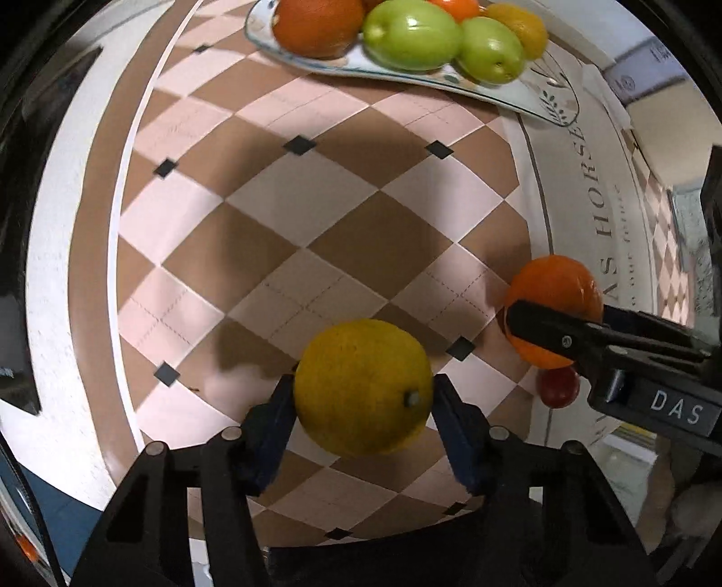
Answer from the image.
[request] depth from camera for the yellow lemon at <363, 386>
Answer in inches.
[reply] 3.6 inches.
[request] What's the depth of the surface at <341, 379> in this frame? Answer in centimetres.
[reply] 9.2 centimetres.
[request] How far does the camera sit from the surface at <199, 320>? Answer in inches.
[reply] 4.6 inches.
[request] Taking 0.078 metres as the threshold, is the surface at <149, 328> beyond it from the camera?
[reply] Yes.
